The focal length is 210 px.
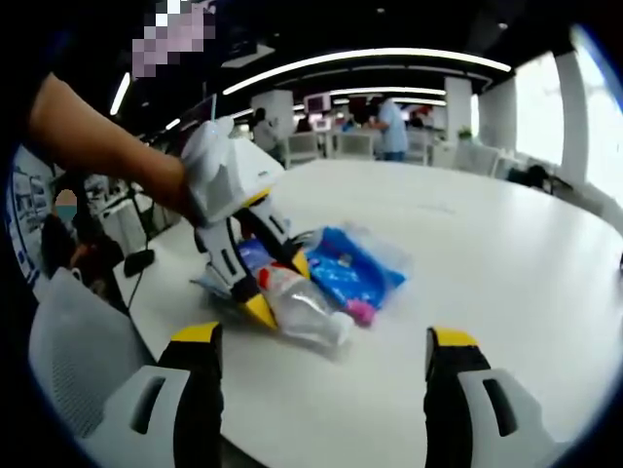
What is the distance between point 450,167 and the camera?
2.460 m

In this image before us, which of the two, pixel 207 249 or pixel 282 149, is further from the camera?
pixel 282 149

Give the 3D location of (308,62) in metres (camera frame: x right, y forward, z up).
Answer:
(-0.260, 3.136, 3.613)

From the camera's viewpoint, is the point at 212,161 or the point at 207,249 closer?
the point at 212,161

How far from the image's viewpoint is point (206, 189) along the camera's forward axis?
0.138m

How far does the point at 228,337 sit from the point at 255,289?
84 millimetres

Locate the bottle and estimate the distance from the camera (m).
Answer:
[298,307], 0.195 m

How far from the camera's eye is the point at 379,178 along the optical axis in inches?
28.70

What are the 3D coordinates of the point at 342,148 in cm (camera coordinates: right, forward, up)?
(28.8, 257.3, 118.5)

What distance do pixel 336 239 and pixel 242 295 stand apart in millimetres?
141

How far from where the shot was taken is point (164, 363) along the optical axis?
0.190 ft

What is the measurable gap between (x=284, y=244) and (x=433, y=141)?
3.182m

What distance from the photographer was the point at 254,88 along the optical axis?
447.9 centimetres

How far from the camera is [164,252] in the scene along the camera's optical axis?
0.399 metres

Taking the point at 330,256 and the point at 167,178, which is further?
the point at 330,256

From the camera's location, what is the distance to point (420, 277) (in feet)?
0.888

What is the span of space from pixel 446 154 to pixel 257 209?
122.59 inches

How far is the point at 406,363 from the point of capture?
0.544 feet
